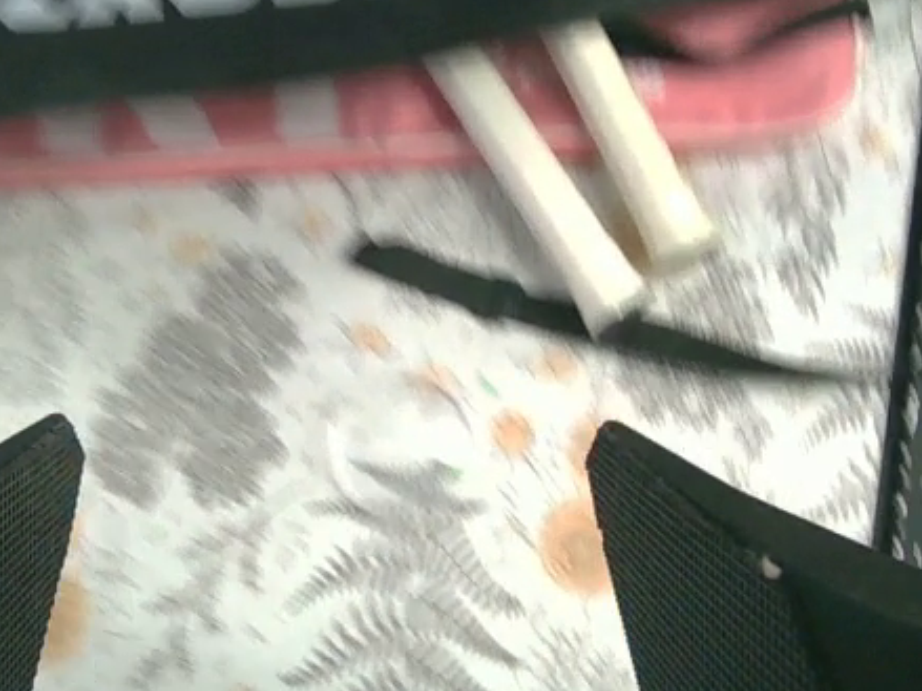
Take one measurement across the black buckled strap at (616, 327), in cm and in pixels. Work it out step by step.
Real size ~ 21.7 cm
Opposite edges: (351, 257), (822, 382)
Apparent size = sqrt((822 - 351)**2 + (382 - 257)**2) = 487 px
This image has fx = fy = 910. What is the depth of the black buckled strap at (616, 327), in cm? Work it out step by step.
Distance from the camera = focal length * real size / apparent size = 910 * 21.7 / 487 = 40.5 cm
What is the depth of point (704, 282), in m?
0.410
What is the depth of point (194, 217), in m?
0.438
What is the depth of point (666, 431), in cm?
39.4
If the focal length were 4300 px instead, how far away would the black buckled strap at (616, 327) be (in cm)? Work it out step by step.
Distance from the camera = focal length * real size / apparent size = 4300 * 21.7 / 487 = 191.6 cm
